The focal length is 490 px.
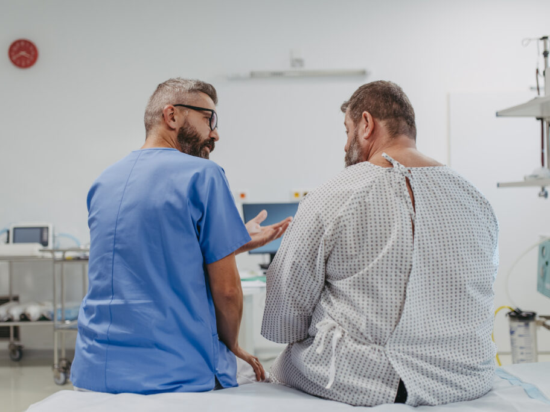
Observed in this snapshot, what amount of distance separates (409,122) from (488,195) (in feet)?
9.03

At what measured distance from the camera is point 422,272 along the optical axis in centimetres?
112

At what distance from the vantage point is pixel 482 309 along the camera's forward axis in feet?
3.88

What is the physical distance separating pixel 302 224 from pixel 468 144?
302 centimetres

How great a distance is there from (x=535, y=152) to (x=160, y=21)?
3.07 metres

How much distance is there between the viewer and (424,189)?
116 centimetres

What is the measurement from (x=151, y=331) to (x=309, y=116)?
2.95m

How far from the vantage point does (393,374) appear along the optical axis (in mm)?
1101

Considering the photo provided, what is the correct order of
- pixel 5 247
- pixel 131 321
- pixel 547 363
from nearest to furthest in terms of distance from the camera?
pixel 131 321 → pixel 547 363 → pixel 5 247

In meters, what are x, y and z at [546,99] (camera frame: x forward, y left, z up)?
(2.20, -1.21, 0.47)

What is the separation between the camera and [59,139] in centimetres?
386

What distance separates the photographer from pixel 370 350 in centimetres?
110

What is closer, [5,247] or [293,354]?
[293,354]

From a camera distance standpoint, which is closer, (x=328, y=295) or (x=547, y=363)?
(x=328, y=295)

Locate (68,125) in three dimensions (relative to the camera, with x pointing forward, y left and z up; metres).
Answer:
(3.86, 1.62, 0.63)

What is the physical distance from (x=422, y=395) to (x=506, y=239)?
3.03m

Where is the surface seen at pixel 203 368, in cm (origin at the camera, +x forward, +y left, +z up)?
(121, 17, -40)

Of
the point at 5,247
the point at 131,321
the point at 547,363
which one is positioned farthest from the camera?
the point at 5,247

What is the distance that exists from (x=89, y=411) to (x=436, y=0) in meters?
3.83

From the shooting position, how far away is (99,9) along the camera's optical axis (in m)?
3.85

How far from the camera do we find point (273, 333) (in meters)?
1.28

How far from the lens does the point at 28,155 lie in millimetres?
3854

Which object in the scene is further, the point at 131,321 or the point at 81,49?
the point at 81,49
